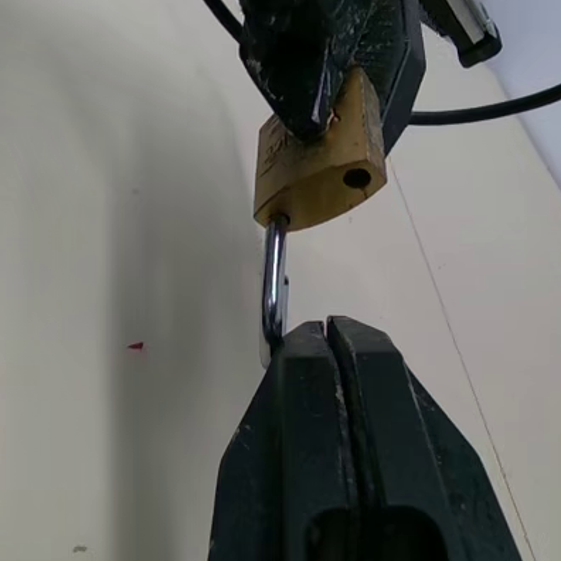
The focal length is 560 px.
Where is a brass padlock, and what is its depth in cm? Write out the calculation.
Position in the image: (310, 183)
Endpoints: (254, 196), (380, 122)
Size in pixels = √((380 − 254)² + (196 − 122)²) = 146 px
Real size ≈ 3.0 cm
Distance = focal length × real size ÷ size in pixels = 560 × 3.0 ÷ 146 = 11.5 cm
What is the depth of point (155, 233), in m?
0.22
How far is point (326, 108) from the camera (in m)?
0.11
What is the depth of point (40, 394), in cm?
15.8
